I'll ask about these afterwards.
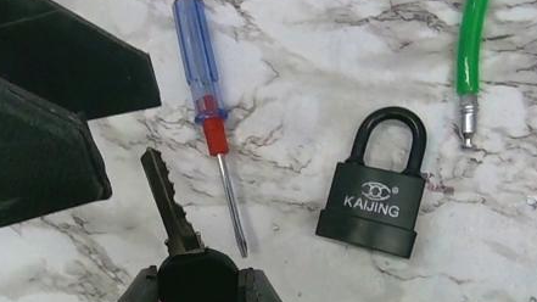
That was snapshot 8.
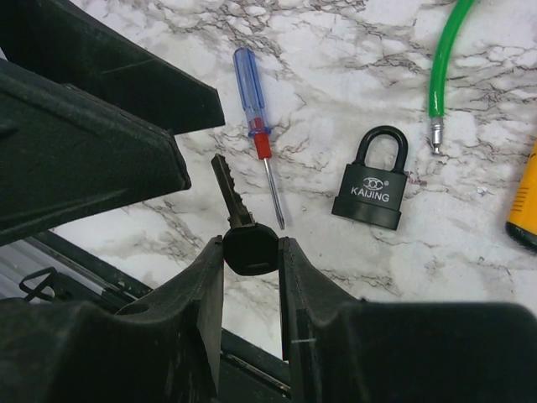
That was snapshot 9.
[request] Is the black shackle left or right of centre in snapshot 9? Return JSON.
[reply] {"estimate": "right"}
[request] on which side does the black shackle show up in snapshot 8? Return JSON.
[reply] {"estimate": "right"}
